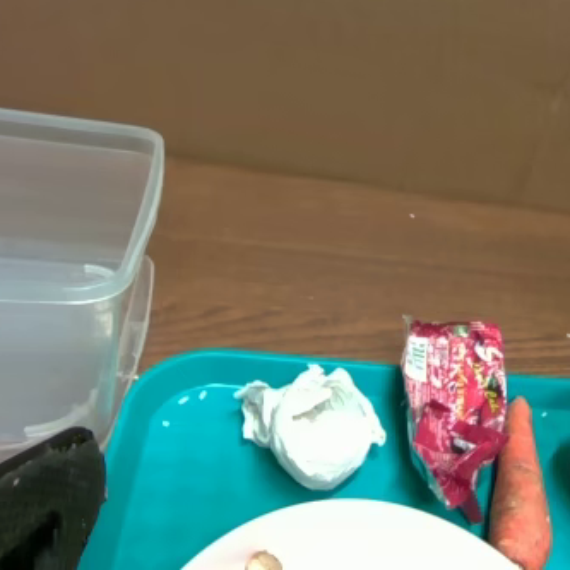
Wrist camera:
> Suppose you stand behind the camera facing the same way. Which shoulder, right or left, is the red crinkled snack wrapper at (x=454, y=358) closer to?
[a] right [b] left
[a] right
> A point one quarter of the way from the red crinkled snack wrapper at (x=454, y=358) toward the white tissue at (x=308, y=418) lies on which side of the red crinkled snack wrapper at (x=454, y=358), left or right?
[a] right [b] left
[b] left
